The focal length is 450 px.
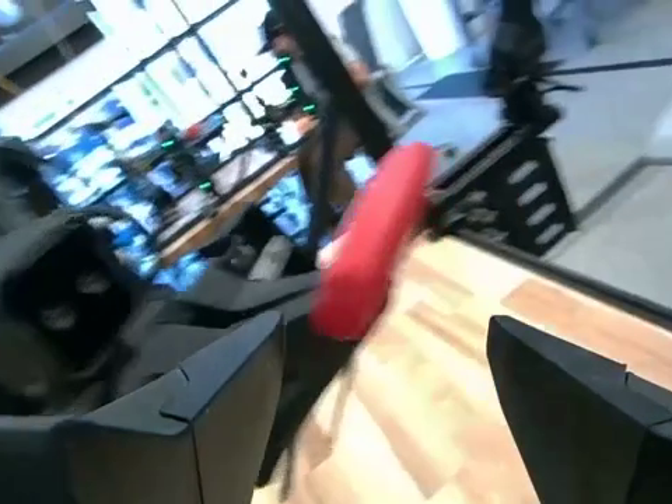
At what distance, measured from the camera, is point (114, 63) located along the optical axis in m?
3.40

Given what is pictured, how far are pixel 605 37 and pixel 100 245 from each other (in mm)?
3547

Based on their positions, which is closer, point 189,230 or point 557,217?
point 557,217

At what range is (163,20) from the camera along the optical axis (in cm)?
329.0

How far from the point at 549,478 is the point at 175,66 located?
375.0cm

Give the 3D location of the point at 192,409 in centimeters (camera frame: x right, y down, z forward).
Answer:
(-2.0, 2.2, 6.2)

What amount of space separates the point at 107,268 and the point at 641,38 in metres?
3.26

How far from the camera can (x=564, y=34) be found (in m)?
3.26

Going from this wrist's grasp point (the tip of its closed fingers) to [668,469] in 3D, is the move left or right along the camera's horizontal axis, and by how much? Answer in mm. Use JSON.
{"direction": "right", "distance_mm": 27}

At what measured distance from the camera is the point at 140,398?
2.61 inches

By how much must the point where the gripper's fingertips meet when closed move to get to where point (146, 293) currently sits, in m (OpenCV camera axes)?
(-0.090, -0.003, 0.078)

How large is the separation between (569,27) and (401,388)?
3.74 meters

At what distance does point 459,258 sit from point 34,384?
48.6cm

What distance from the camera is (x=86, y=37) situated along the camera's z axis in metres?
3.32

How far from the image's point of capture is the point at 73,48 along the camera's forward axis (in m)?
3.32

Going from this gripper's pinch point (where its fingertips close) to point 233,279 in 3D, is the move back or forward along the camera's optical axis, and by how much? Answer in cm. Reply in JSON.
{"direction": "forward", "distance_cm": 7.0}

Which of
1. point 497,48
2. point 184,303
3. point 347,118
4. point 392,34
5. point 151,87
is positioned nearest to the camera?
point 184,303

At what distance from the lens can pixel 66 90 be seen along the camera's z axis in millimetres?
3376

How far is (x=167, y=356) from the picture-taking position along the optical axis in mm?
148

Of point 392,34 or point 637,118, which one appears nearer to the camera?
point 637,118

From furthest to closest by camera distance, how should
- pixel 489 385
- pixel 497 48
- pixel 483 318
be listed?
pixel 497 48
pixel 483 318
pixel 489 385

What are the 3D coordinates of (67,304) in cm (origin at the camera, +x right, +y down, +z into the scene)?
(-9.5, 1.9, 16.2)

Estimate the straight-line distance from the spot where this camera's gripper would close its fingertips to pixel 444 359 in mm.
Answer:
369

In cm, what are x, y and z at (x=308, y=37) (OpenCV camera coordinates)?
(-3.3, -26.6, 56.1)

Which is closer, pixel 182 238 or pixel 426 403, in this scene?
pixel 426 403

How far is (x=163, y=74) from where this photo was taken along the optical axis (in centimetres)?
334.5

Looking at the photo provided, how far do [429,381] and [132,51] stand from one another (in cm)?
367.4
